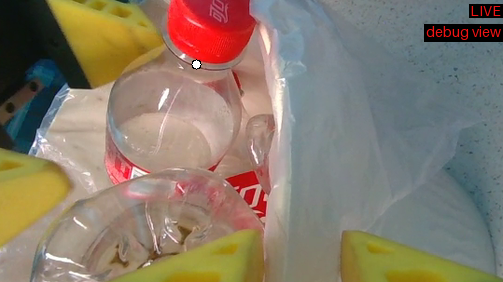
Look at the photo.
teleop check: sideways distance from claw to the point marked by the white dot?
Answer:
3.7 cm left
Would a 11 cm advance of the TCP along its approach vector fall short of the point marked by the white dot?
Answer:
no
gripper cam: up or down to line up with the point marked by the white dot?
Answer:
up
